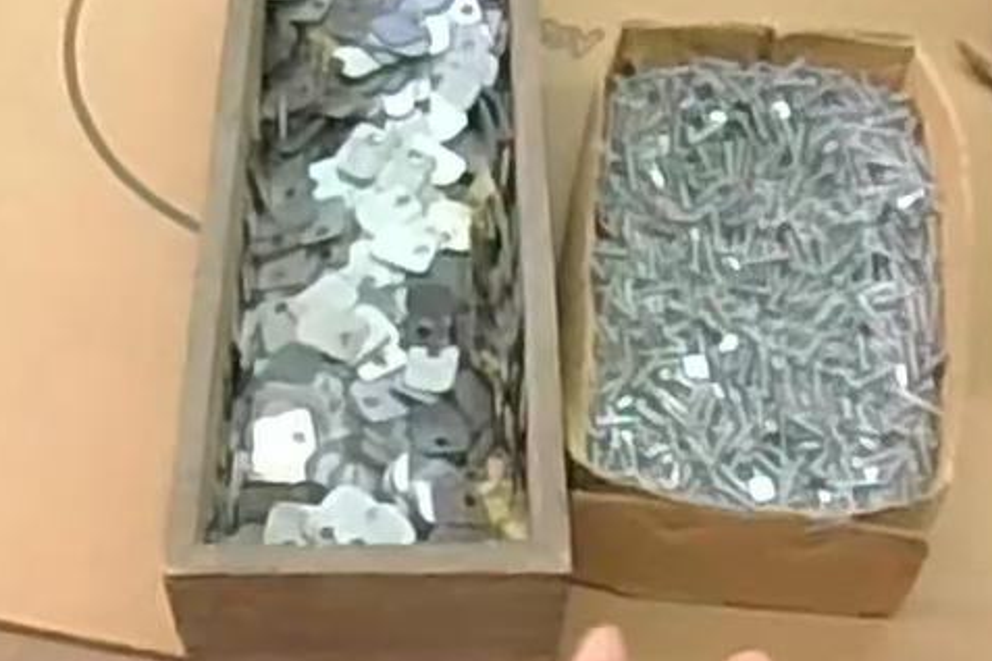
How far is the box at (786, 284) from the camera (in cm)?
46.8
